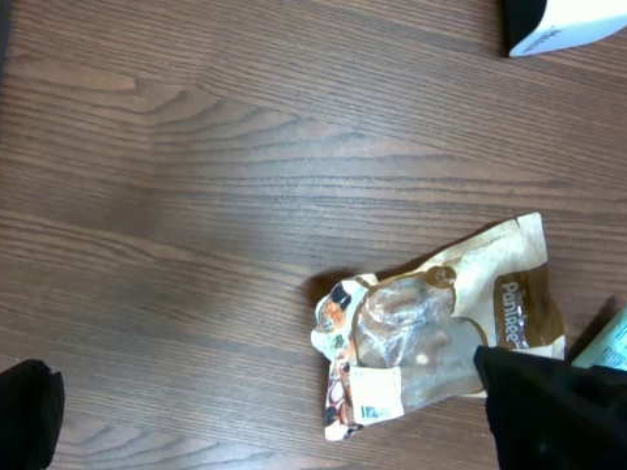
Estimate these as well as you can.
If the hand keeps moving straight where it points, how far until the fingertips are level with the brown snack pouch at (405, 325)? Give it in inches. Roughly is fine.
8 inches
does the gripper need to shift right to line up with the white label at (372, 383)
yes
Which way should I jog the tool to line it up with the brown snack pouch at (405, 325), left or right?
right
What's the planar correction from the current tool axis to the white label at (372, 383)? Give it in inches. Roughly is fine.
3 inches right, 7 inches down
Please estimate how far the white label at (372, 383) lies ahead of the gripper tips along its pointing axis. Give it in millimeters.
176 millimeters
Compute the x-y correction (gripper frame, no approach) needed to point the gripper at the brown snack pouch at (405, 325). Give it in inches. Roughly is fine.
4 inches right, 5 inches down
